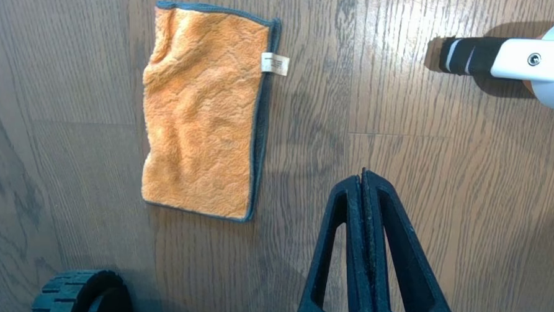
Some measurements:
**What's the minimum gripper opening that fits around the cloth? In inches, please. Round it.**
6

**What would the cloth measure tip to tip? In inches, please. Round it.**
9

